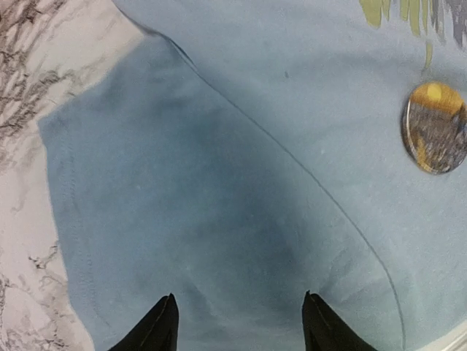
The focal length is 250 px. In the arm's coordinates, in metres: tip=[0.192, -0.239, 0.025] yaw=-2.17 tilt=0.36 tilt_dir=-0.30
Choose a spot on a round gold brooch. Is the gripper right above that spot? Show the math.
Round gold brooch: pixel (435, 116)
Spot straight below the gripper: (244, 289)
Offset right in the picture ≈ 0.093 m
Offset up in the picture ≈ 0.082 m
Picture right, in the arm's axes = (cos(yaw), sin(yaw)) = (cos(-2.17), sin(-2.17)) = (-0.564, -0.826)
Picture up, in the arm's axes = (-sin(yaw), cos(yaw)) = (0.826, -0.564)
Move = offset right × picture right + offset up × picture up = 0.093 × (-0.564, -0.826) + 0.082 × (0.826, -0.564) = (0.015, -0.123) m
Target = tip + move = (0.192, -0.239) + (0.015, -0.123) = (0.207, -0.362) m
Length of the move = √(0.015² + (-0.123)²) = 0.124 m
Lined up (within 0.02 m)? 0.124 ≥ 0.02, so no
